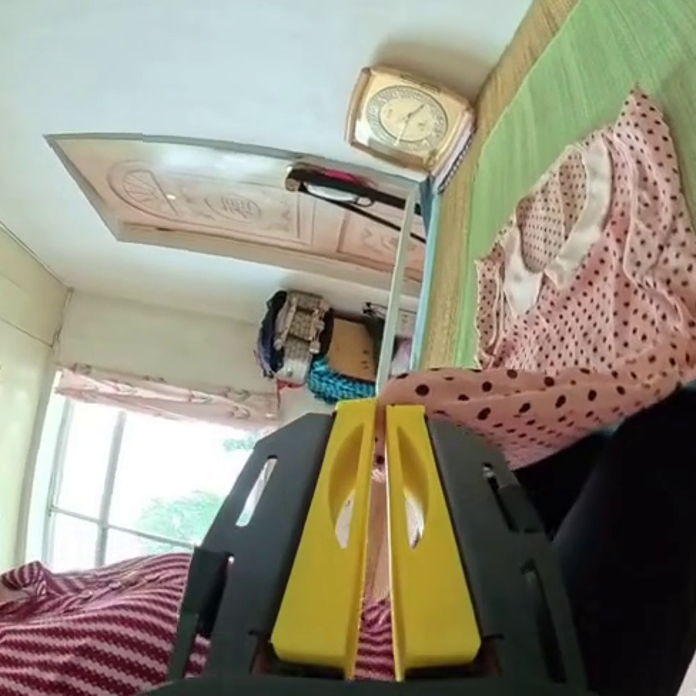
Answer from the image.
[INFO] camera-to-spot at (x=462, y=243) distance: 1.10 m
[INFO] the spot at (x=524, y=328) vs the spot at (x=311, y=340) farther: The spot at (x=311, y=340)
[INFO] the spot at (x=91, y=497) range from camera: 3.05 m
[INFO] distance camera to the spot at (x=240, y=345): 3.33 m
[INFO] the spot at (x=515, y=156) camera distance: 0.83 m
